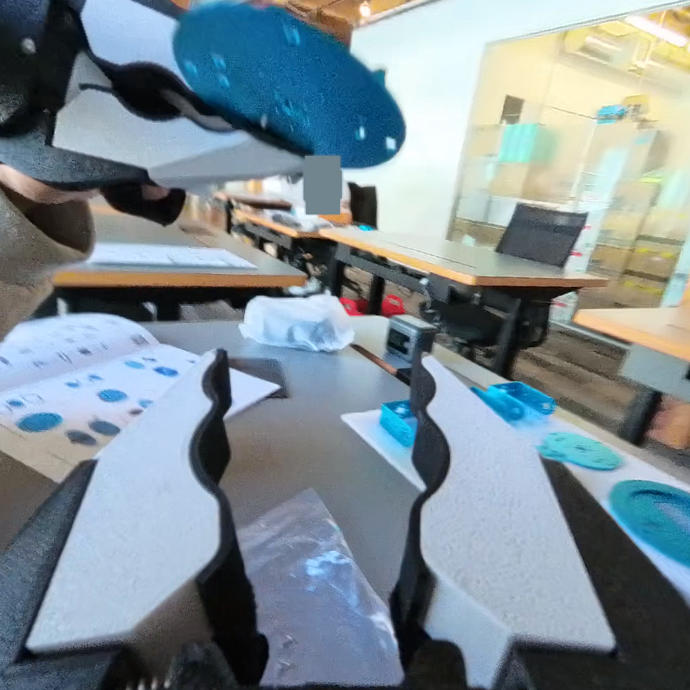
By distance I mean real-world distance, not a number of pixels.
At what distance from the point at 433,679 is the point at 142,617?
0.039 m

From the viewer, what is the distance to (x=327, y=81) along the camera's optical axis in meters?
0.152

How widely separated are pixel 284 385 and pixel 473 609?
0.562 m

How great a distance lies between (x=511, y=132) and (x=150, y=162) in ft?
18.262

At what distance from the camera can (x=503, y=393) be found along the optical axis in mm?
606

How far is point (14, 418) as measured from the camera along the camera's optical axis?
0.448m

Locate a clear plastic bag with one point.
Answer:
(313, 587)

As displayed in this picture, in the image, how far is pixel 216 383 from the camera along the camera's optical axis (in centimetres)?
11.7

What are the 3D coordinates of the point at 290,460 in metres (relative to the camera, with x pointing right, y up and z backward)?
(-0.054, -0.116, -0.446)

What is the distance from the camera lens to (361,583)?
0.976ft

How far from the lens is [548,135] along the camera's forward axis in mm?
4776

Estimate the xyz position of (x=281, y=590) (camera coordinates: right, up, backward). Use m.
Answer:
(-0.043, -0.165, -0.292)

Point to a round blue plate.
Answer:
[287,86]

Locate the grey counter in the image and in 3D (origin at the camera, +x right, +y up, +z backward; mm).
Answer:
[313, 426], at (-37, -95, -517)

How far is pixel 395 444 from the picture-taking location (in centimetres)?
49.4

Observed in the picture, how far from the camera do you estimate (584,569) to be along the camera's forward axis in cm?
6.8

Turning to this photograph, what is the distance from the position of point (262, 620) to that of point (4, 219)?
0.917 feet
